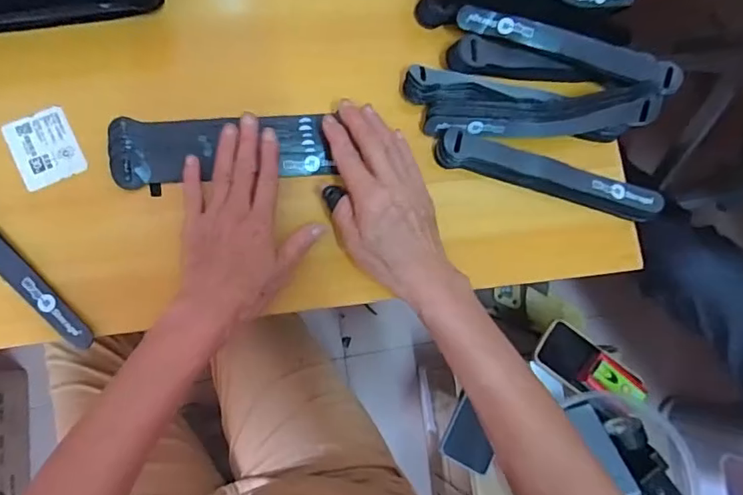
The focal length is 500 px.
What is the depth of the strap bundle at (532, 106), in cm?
42.4
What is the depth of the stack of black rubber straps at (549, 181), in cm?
42.6
